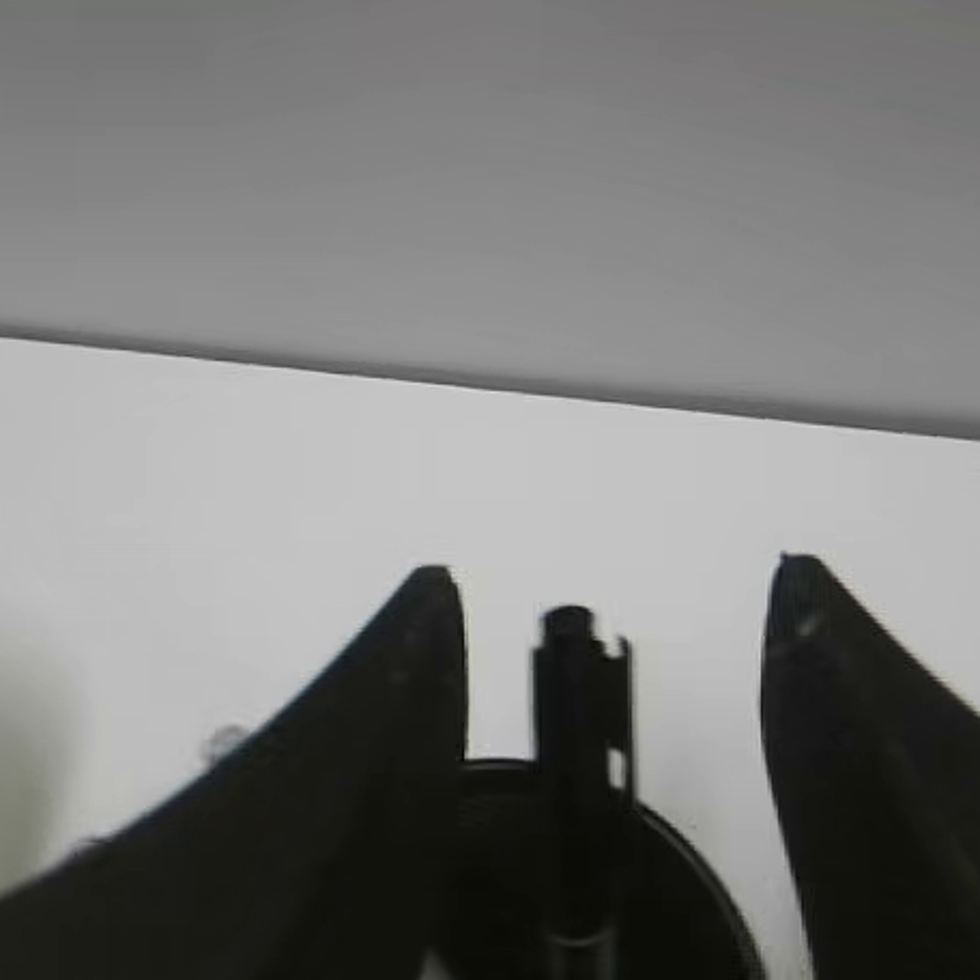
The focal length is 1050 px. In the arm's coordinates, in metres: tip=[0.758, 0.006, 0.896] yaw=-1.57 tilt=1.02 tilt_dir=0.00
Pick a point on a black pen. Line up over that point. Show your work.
Black pen: pixel (579, 766)
Going straight down, the gripper lands at: (620, 720)
Offset right in the image ≈ -0.006 m
Offset up in the image ≈ -0.004 m
Image right, in the arm's axes = (cos(yaw), sin(yaw)) = (cos(-1.57), sin(-1.57)) = (0.001, -1.000)
Image up, in the arm's axes = (-sin(yaw), cos(yaw)) = (1.000, 0.001)
Move = offset right × image right + offset up × image up = -0.006 × (0.001, -1.000) + (-0.004) × (1.000, 0.001) = (-0.004, 0.006) m
Goal = tip + move = (0.758, 0.006) + (-0.004, 0.006) = (0.754, 0.012) m
Length of the move = √((-0.004)² + 0.006²) = 0.007 m
Lined up to begin with (within 0.02 m)? 0.007 < 0.02, so yes
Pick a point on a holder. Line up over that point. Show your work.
Holder: pixel (697, 895)
Going straight down, the gripper lands at: (620, 720)
Offset right in the image ≈ 0.010 m
Offset up in the image ≈ -0.018 m
Image right, in the arm's axes = (cos(yaw), sin(yaw)) = (cos(-1.57), sin(-1.57)) = (0.001, -1.000)
Image up, in the arm's axes = (-sin(yaw), cos(yaw)) = (1.000, 0.001)
Move = offset right × image right + offset up × image up = 0.010 × (0.001, -1.000) + (-0.018) × (1.000, 0.001) = (-0.018, -0.010) m
Goal = tip + move = (0.758, 0.006) + (-0.018, -0.010) = (0.740, -0.004) m
Length of the move = √((-0.018)² + (-0.010)²) = 0.021 m
Lined up to begin with (within 0.02 m)? 0.021 ≥ 0.02, so no
